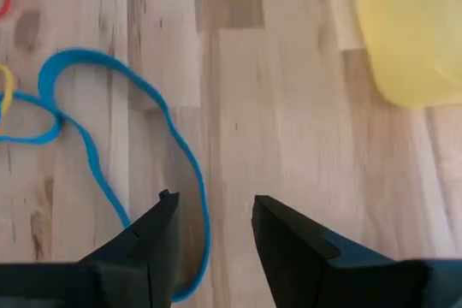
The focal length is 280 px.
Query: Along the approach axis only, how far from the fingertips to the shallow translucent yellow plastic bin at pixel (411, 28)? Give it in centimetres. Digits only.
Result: 4.6
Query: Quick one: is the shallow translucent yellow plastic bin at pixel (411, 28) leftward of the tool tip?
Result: No.
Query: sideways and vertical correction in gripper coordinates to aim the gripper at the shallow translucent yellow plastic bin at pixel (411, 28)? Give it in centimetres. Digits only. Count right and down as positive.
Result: (9.2, -6.6)
